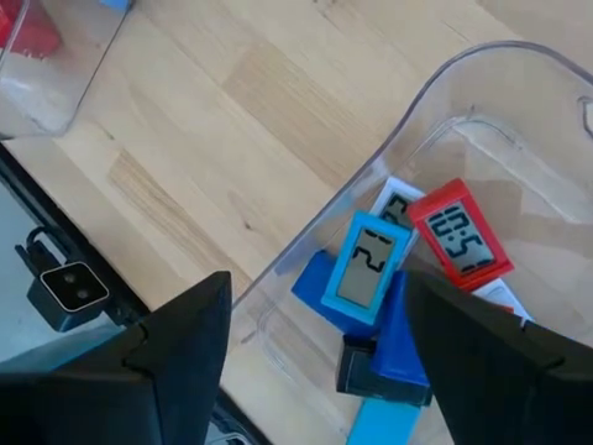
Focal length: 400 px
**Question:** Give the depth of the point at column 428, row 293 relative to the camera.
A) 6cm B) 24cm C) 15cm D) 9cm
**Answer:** D) 9cm

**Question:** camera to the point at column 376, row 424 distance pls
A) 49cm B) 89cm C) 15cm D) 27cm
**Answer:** D) 27cm

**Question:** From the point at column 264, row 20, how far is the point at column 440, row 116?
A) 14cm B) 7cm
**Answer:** A) 14cm

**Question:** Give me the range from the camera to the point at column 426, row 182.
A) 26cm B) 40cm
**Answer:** A) 26cm

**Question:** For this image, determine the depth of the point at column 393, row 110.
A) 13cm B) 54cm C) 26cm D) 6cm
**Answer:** C) 26cm

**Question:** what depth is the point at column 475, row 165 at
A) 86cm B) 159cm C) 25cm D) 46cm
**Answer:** C) 25cm

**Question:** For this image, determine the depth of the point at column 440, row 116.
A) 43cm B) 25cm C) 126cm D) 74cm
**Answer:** B) 25cm

